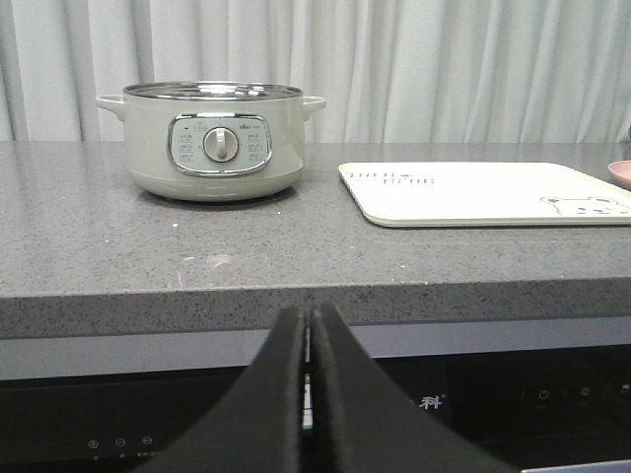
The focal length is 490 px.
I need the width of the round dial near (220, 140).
37 mm
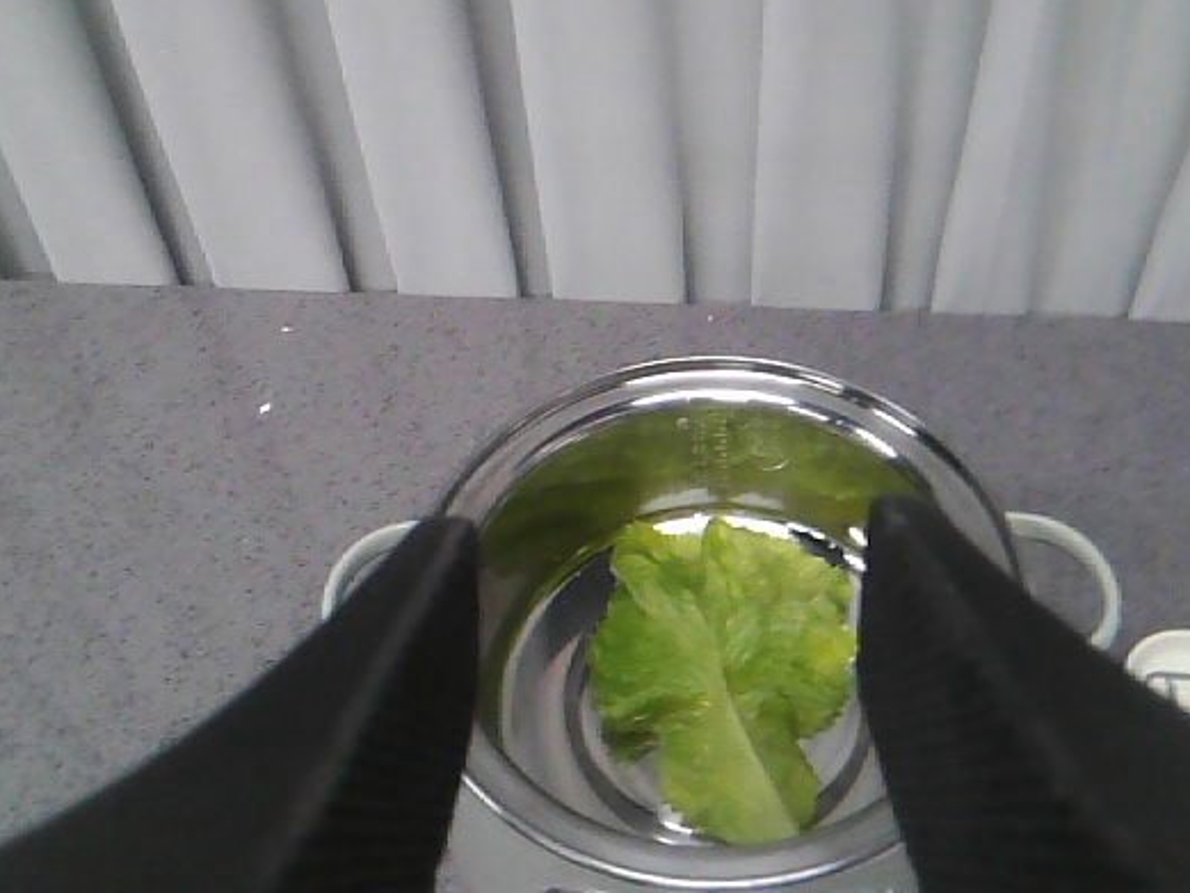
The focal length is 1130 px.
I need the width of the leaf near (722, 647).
104 mm
